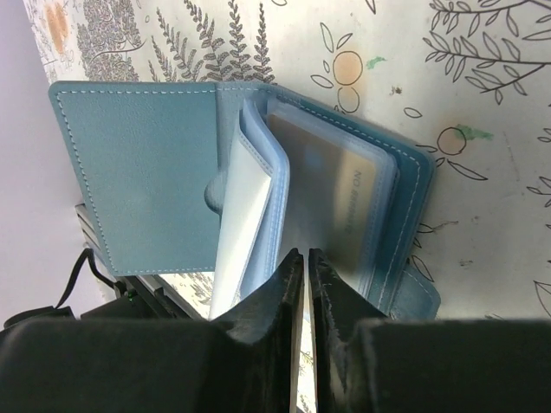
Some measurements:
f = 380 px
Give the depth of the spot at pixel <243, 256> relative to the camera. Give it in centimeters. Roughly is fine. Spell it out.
Fifteen centimetres

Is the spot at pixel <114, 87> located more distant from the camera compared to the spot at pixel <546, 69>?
Yes

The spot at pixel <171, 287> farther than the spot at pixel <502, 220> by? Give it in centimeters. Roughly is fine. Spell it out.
Twenty-six centimetres

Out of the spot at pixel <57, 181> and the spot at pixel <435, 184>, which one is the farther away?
The spot at pixel <57, 181>

